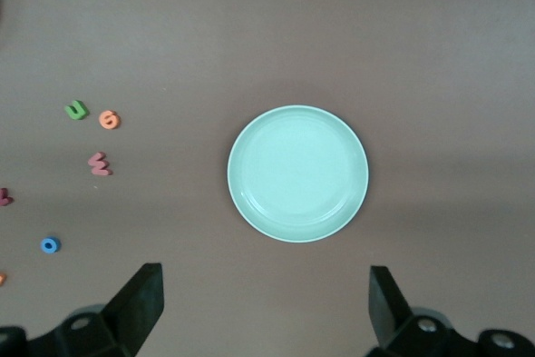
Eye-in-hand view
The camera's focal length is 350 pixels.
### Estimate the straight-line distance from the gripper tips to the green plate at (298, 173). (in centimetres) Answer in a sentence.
Measured from the fingertips, the green plate at (298, 173) is 34.9 cm away.

